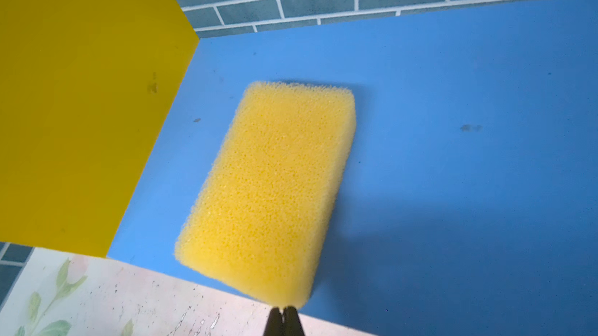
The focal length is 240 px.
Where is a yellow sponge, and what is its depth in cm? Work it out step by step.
Location: (265, 193)
Edge pixels: (237, 289), (294, 84)
Size in the image = sqrt((294 - 237)**2 + (289 - 84)**2) = 213 px
Actual size ~ 11.2 cm
Depth = focal length * actual size / size in the image = 240 * 11.2 / 213 = 12.6 cm
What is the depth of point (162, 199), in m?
0.178
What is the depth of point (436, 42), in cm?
16.5
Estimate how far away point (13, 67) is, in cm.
12.1
